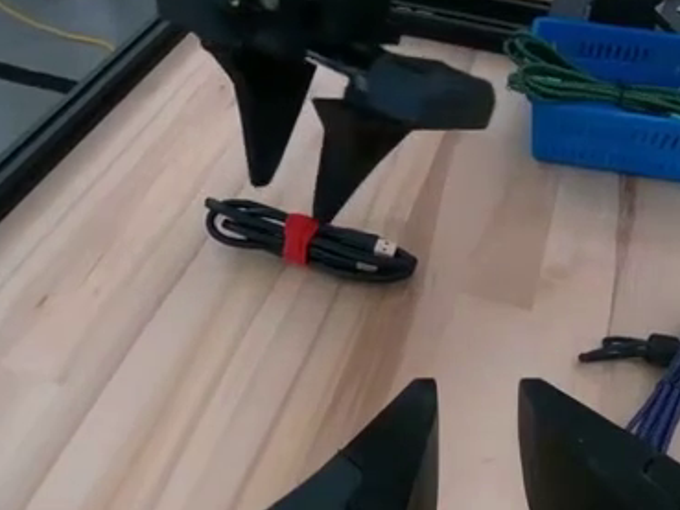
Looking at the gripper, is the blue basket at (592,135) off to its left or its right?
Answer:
Right.
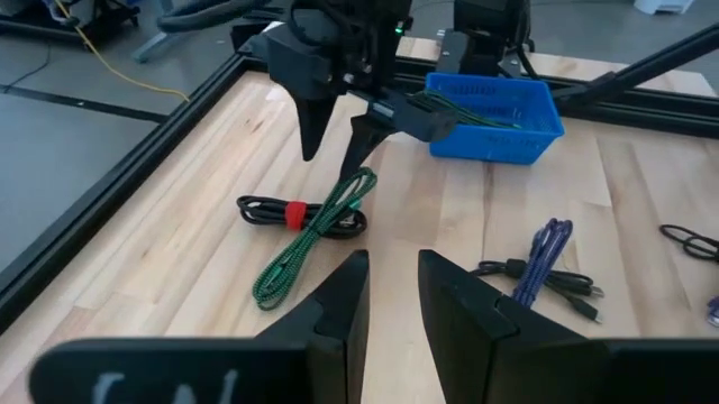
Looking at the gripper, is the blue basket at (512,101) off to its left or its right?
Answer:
Right.
